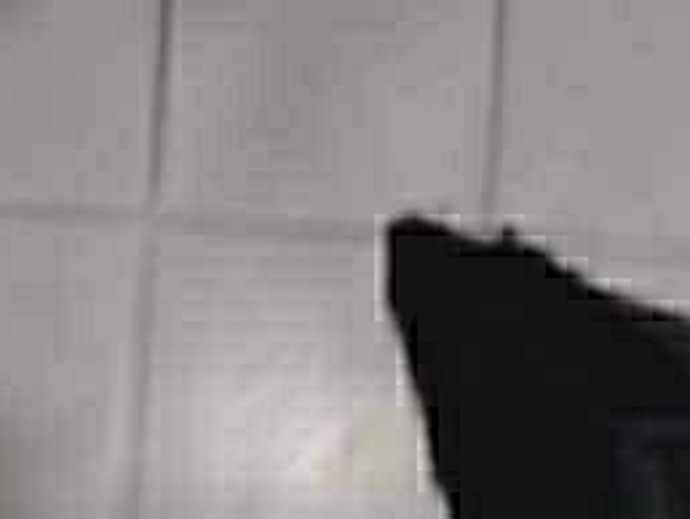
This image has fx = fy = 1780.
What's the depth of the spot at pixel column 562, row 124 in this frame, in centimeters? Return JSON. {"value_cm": 134.2}
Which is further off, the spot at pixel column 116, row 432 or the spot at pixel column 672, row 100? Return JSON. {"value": "spot at pixel column 672, row 100"}
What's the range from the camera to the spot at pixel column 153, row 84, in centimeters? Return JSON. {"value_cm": 118.4}
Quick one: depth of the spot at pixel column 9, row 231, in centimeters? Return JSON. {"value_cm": 114.0}
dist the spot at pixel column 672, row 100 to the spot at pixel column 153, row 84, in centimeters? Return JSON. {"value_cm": 43.4}
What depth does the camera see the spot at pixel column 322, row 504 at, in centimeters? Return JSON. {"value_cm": 125.6}
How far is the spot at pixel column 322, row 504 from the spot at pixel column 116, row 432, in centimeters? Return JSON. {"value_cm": 16.6}
